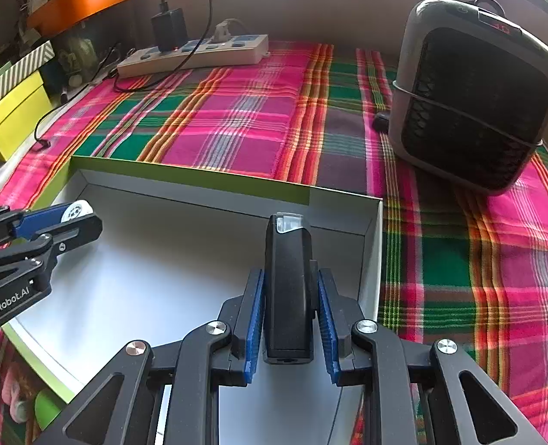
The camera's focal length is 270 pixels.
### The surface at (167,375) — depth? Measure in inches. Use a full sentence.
From the viewpoint of this photo, the surface at (167,375) is 2.6 in away.

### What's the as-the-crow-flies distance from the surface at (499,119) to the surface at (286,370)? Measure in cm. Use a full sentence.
The distance from the surface at (499,119) to the surface at (286,370) is 19.1 cm.

